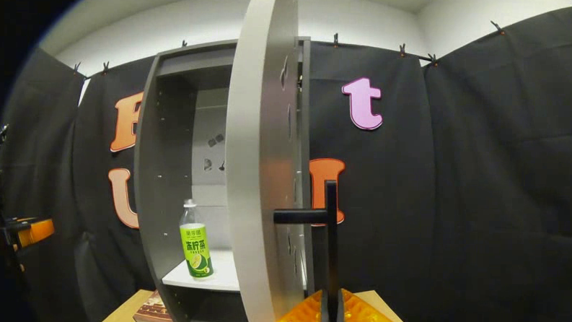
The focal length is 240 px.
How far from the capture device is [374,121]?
751 millimetres

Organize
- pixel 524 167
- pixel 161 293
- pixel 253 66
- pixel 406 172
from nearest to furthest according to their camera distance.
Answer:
pixel 253 66 → pixel 161 293 → pixel 524 167 → pixel 406 172

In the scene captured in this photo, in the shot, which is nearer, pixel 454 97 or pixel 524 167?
pixel 524 167

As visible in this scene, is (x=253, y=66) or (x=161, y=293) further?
(x=161, y=293)

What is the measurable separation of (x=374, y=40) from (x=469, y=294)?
1446 millimetres

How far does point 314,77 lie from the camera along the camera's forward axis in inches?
29.94

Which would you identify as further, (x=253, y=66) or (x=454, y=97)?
(x=454, y=97)

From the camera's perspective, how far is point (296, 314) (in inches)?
3.67

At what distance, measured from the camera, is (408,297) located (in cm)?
69.1

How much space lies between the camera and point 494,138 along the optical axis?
0.487 metres

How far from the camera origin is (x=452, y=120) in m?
0.659

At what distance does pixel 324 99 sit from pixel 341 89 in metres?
0.076

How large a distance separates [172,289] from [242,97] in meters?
0.262

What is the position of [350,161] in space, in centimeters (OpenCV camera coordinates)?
(21.0, 0.0, 73.8)

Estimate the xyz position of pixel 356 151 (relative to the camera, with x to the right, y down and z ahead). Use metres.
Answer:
(0.233, -0.037, 0.741)

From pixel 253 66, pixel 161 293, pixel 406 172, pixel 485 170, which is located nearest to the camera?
pixel 253 66

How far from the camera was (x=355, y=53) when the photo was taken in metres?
0.781

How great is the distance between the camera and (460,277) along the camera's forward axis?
537mm

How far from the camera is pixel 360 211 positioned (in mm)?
724

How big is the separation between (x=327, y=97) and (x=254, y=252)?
73.8 centimetres

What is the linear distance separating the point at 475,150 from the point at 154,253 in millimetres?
848

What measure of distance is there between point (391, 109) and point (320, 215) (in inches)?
30.83

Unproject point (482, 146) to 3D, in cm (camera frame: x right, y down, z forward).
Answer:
(60.7, -7.3, 53.2)
